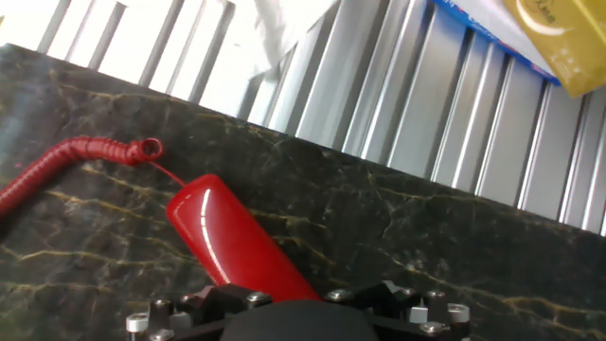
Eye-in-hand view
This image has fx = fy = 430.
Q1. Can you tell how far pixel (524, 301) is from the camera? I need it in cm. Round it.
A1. 34

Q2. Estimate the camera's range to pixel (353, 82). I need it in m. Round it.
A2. 0.35

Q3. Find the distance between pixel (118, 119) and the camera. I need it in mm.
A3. 324

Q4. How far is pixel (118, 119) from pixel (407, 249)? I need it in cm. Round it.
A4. 24

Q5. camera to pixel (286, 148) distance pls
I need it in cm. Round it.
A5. 34

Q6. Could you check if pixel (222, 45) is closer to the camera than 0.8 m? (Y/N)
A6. Y

